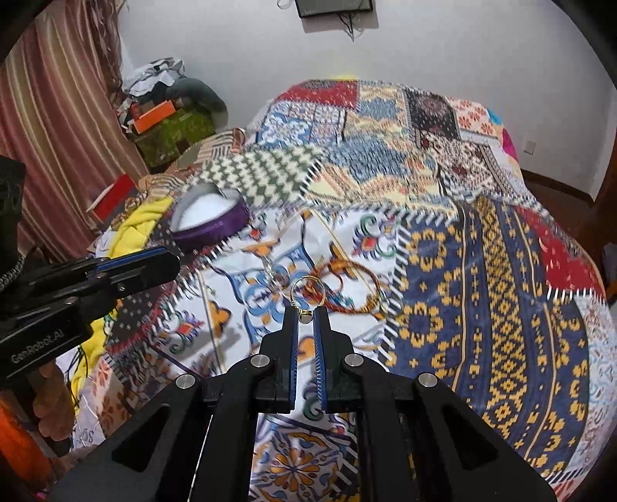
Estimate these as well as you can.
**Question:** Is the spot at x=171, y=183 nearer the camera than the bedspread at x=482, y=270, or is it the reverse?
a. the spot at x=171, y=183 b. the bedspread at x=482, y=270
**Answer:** b. the bedspread at x=482, y=270

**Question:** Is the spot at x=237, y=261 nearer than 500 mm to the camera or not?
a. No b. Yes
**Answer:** b. Yes

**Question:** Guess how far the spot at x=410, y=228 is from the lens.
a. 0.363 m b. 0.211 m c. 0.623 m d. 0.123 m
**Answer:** b. 0.211 m

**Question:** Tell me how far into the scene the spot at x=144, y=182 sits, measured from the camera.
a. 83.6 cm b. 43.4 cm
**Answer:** a. 83.6 cm

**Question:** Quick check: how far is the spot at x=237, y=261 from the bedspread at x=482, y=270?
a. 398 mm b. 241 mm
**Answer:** b. 241 mm

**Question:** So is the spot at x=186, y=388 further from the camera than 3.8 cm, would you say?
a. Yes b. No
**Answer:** a. Yes

